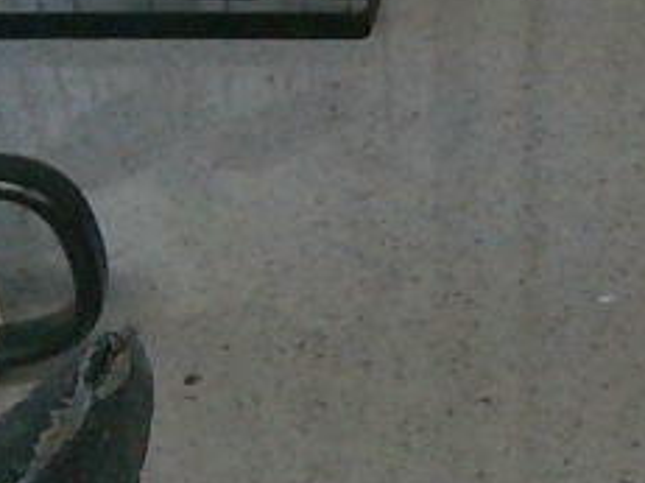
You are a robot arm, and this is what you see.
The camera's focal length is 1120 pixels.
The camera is 23cm above the table.
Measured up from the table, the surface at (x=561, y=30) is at 0cm.
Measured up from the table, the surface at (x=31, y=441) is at 16cm.
